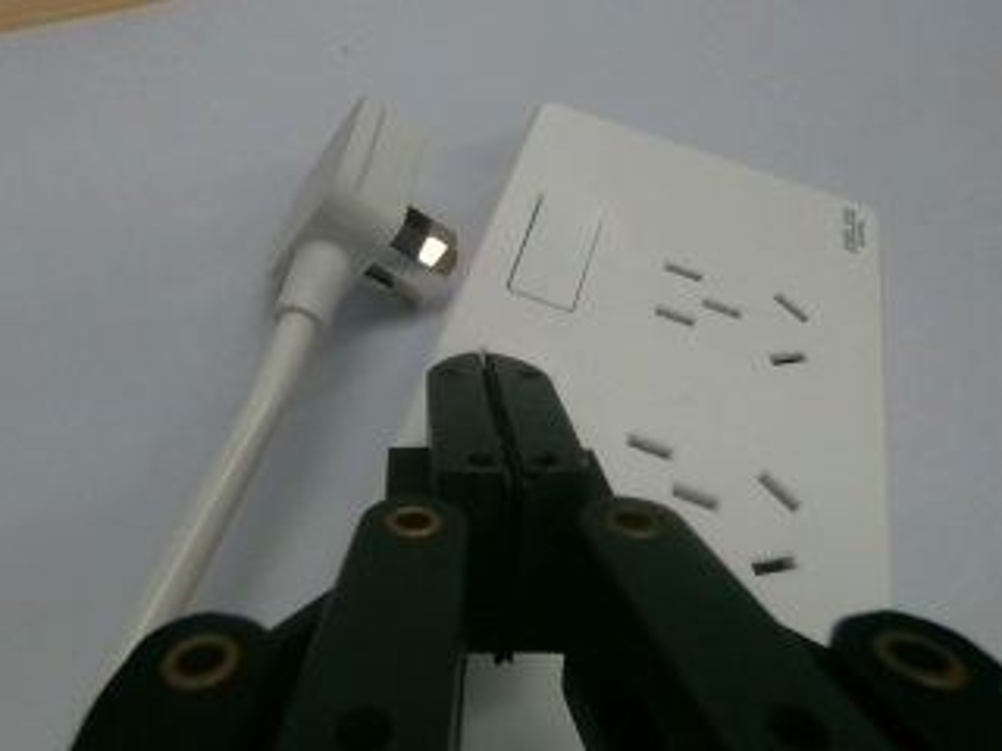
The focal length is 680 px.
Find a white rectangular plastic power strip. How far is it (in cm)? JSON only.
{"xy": [674, 276], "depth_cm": 14.1}
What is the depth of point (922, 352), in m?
0.172
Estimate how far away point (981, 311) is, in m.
0.182
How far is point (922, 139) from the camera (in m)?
0.220
